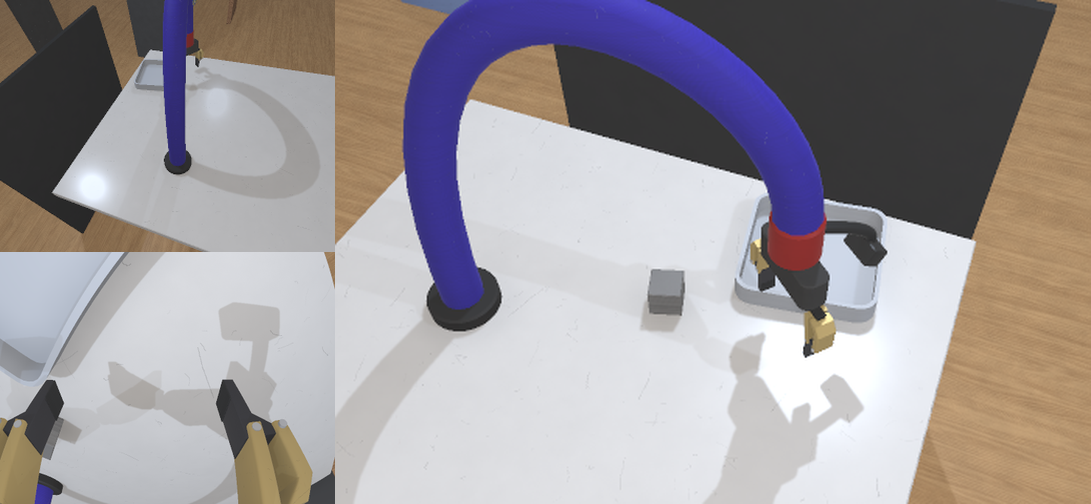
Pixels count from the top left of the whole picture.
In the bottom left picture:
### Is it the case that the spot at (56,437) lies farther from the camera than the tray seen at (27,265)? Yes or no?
yes

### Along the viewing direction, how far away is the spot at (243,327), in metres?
0.150 m

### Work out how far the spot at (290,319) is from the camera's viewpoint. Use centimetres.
14.7 cm

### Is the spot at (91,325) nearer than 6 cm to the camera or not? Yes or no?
no

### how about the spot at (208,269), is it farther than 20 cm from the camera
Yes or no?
no

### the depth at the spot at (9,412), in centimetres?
19.8 cm

